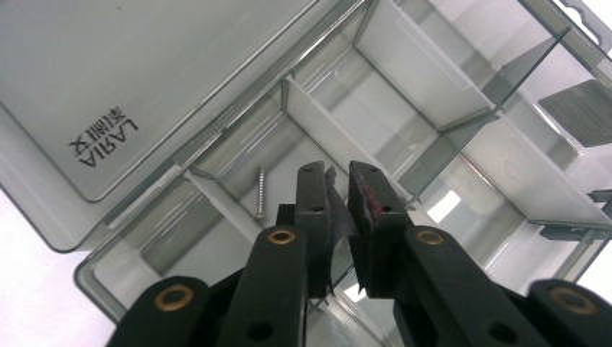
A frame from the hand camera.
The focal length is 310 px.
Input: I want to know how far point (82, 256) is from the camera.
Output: It's about 13.7 cm away.
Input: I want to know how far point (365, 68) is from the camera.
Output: It's about 15.7 cm away.
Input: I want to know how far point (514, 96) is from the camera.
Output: It's about 16.3 cm away.
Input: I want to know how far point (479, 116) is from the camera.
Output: It's about 12.5 cm away.
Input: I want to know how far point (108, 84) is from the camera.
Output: It's about 14.4 cm away.
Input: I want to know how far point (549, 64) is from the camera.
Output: It's about 14.1 cm away.
